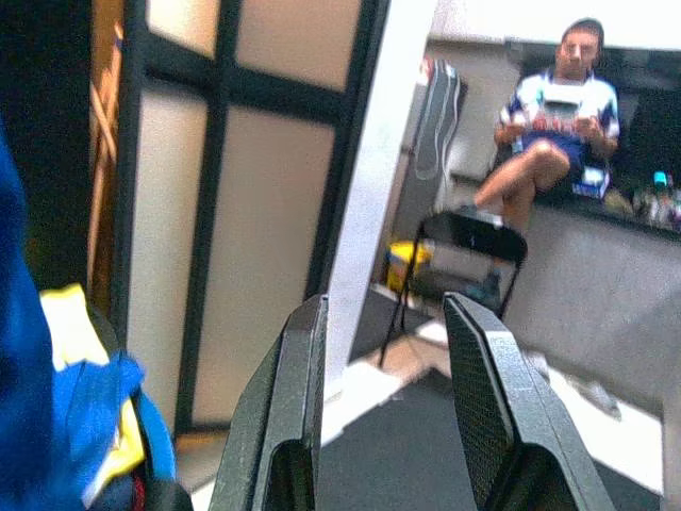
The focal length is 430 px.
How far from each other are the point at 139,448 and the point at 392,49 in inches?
42.21

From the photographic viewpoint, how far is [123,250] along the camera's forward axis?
845 mm

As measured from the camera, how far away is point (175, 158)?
35.43 inches

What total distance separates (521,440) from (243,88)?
3.293ft

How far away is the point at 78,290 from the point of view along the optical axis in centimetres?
39.0

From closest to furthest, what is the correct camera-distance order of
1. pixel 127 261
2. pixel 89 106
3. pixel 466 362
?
1. pixel 466 362
2. pixel 89 106
3. pixel 127 261

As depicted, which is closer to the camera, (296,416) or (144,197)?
(296,416)

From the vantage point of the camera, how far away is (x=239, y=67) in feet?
3.091

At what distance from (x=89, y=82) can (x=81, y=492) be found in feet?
1.172

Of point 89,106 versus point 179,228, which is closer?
point 89,106

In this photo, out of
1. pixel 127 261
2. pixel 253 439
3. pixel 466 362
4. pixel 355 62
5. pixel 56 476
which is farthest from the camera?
pixel 355 62

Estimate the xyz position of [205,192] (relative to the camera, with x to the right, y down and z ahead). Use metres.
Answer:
(-0.304, -0.135, 0.978)

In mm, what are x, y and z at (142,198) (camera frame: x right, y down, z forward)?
(-400, -107, 867)

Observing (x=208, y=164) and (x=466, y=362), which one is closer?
(x=466, y=362)

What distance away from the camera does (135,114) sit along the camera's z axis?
27.75 inches

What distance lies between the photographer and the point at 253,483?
2.49 inches

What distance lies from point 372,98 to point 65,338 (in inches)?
36.80

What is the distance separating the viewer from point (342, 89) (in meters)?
1.053

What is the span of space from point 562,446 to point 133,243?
928mm

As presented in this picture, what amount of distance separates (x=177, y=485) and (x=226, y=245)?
80.5cm

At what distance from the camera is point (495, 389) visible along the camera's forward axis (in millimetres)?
75

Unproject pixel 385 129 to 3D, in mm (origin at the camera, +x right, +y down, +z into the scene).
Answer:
(128, -337, 1184)

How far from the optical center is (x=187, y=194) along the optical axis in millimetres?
949
